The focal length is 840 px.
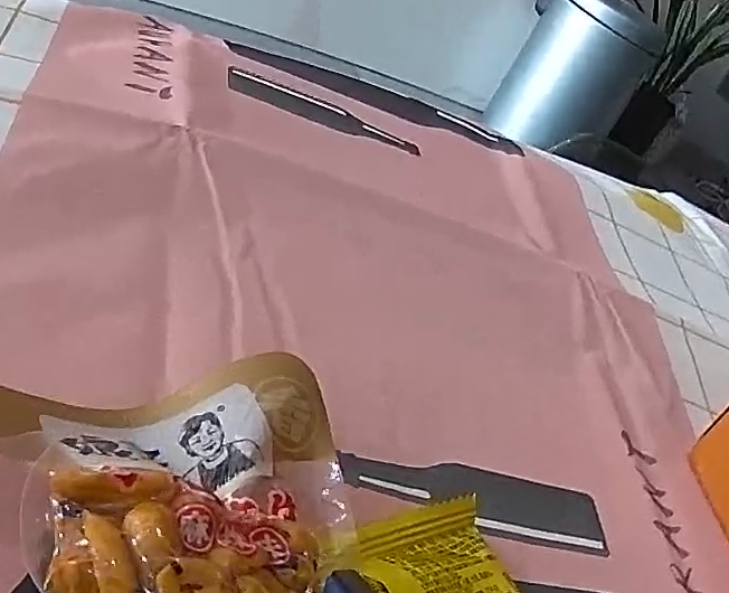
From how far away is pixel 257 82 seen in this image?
384 millimetres

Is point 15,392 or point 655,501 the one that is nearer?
point 15,392

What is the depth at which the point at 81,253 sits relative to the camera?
0.241 metres

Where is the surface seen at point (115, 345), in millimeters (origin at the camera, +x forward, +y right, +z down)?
(220, -68, 13)

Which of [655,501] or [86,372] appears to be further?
[655,501]

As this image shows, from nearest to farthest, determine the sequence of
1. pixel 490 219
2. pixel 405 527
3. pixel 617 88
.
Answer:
pixel 405 527 < pixel 490 219 < pixel 617 88

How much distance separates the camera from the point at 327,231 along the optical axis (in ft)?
1.027

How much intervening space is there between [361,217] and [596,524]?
14.8cm

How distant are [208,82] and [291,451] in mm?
233

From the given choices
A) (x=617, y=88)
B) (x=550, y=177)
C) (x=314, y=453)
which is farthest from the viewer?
(x=617, y=88)

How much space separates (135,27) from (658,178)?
79.64 inches

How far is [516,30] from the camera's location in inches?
68.39

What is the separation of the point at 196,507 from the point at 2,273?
0.111 metres

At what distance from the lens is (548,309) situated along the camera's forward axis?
0.353 meters

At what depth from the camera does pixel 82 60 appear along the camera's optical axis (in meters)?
0.333

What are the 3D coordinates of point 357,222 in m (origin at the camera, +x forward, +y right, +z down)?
(0.328, -0.002, -0.029)

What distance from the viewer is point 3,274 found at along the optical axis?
0.720ft

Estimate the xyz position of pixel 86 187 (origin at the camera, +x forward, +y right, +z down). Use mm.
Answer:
(265, -91, -38)

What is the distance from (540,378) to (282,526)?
7.02 inches

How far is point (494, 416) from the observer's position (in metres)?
0.278

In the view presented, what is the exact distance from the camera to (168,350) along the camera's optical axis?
0.228 metres

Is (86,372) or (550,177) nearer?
(86,372)
